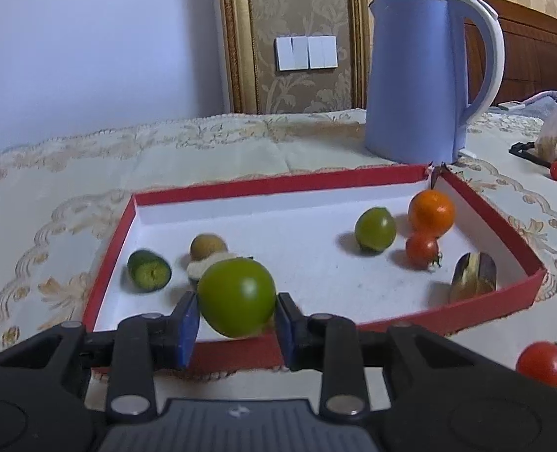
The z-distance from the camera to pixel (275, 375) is 20 cm.
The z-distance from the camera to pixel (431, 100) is 42 cm.
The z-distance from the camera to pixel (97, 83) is 83 cm.
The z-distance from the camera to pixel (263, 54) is 86 cm.
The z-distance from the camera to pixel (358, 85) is 98 cm.
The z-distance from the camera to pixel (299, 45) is 88 cm.
